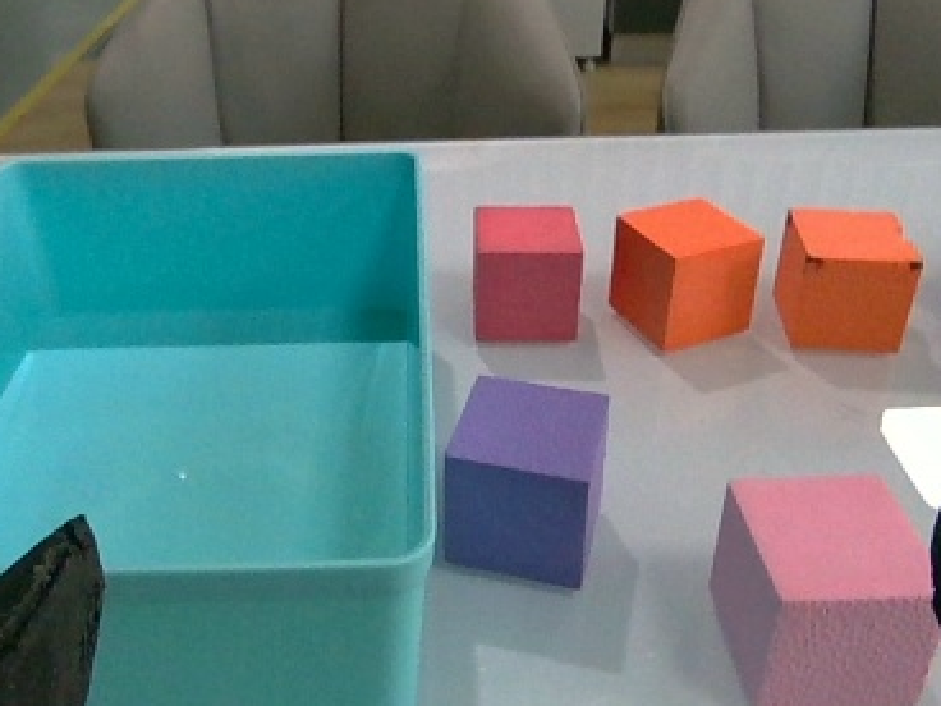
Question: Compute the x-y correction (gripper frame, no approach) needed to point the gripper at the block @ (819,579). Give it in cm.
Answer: right by 13.3cm; down by 18.4cm

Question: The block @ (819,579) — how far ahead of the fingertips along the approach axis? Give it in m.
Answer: about 0.170m

